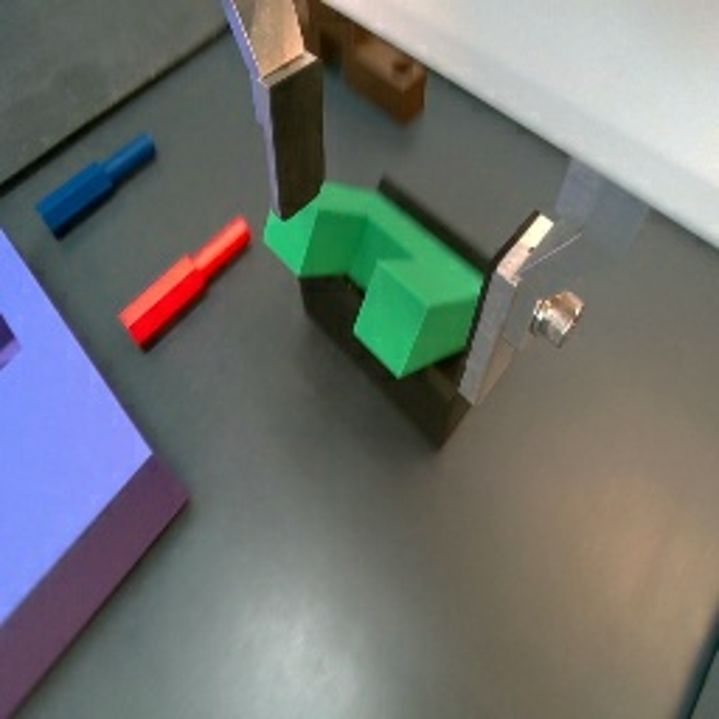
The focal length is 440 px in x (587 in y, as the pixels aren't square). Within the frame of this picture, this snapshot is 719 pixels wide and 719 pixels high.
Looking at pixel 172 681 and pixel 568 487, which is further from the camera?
pixel 568 487

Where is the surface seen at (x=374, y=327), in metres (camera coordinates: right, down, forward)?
(0.011, -0.013, 0.210)

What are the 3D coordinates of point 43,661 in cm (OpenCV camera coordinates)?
(-15.5, 11.3, 22.0)

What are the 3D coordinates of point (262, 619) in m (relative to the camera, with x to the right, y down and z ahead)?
(-0.047, 0.102, 0.232)

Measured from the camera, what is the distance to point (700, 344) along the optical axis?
287mm

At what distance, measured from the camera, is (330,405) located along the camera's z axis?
28.2cm

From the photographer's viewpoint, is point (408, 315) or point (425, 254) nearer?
point (408, 315)

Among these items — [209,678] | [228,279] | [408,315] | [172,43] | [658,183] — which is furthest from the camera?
[172,43]

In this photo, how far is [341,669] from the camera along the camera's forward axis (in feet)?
0.725

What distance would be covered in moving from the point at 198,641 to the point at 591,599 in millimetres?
207

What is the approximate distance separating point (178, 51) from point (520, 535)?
456 mm

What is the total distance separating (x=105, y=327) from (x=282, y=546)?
184mm

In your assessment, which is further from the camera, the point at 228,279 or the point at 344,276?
the point at 228,279

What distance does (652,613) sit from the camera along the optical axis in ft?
0.733

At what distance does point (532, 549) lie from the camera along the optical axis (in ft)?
0.787

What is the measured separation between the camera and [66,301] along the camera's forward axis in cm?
33.0

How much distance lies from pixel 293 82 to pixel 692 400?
0.914 ft

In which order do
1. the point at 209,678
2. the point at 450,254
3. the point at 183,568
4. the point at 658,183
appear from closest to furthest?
the point at 658,183 → the point at 209,678 → the point at 183,568 → the point at 450,254

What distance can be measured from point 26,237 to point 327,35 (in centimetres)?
29.6

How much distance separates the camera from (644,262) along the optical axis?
316 mm

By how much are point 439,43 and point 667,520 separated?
0.836 ft

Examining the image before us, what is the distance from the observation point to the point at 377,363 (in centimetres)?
26.7

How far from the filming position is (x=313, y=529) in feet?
0.823
